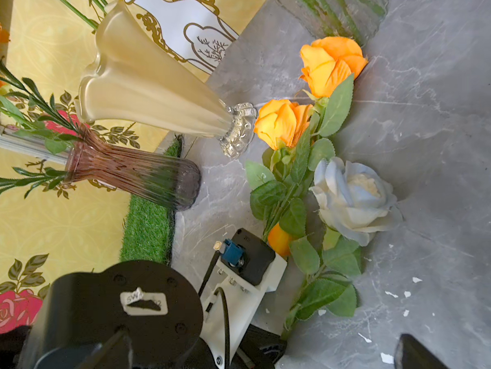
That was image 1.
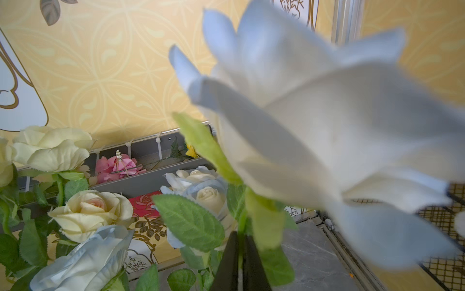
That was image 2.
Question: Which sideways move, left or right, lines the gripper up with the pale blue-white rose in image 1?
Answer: right

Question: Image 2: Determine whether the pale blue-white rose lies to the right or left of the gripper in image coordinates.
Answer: left

